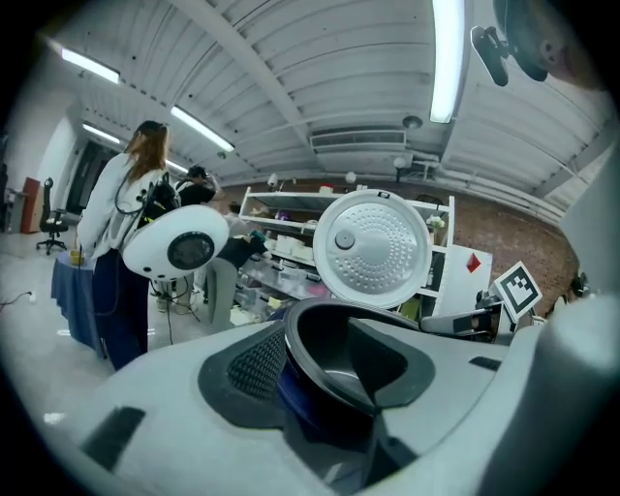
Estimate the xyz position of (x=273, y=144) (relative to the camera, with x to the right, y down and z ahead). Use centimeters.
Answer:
(-77.8, -189.7, 232.3)

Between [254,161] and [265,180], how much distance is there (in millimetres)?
554

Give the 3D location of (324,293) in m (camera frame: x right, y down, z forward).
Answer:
(0.086, 0.480, 1.504)

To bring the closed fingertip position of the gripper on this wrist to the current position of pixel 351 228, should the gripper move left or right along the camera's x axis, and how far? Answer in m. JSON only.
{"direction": "right", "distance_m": 0.070}

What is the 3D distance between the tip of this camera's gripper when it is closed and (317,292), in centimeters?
148.4

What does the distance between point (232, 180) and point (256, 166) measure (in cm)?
112.7

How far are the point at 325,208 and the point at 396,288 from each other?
80.32 inches

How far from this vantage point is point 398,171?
154.8 cm

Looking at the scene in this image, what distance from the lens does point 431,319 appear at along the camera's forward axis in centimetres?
17.2

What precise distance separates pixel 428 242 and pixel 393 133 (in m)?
1.791

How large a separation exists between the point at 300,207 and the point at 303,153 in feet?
3.433

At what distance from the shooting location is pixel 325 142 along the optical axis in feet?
5.705

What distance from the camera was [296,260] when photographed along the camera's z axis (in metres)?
1.717

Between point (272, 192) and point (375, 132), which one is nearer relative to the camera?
point (375, 132)

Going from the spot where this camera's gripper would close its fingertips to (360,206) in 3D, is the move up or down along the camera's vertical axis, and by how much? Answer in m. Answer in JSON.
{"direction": "up", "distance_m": 0.147}

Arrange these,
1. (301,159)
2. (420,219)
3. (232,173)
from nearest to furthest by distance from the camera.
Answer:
(420,219)
(301,159)
(232,173)

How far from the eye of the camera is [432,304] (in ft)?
3.769

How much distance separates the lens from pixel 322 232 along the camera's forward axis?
0.313 meters

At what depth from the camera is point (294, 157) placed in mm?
2587

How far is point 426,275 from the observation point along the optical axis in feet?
0.884

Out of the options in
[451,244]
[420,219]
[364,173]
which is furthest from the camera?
[364,173]

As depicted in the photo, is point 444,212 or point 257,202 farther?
point 257,202

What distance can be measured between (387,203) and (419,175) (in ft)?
7.101

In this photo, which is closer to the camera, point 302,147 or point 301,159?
point 302,147

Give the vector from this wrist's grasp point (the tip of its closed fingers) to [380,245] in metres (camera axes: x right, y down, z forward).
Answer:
(0.133, -0.058, 0.197)

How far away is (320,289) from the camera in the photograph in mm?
1523

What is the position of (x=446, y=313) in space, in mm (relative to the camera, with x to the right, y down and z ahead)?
(1225, 621, 1041)
